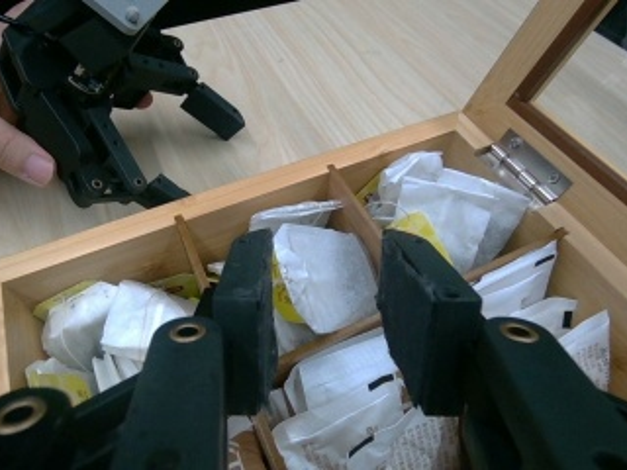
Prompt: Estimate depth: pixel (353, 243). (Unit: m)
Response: Roughly 0.171 m.

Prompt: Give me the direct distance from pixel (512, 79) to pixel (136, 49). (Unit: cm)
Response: About 20.4 cm, straight-line.

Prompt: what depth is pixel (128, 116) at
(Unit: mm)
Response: Maybe 310 mm.

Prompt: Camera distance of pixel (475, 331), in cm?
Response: Close to 7.5 cm.

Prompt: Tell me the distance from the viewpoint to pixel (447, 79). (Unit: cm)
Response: About 36.2 cm from the camera.

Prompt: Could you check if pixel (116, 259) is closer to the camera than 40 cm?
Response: yes

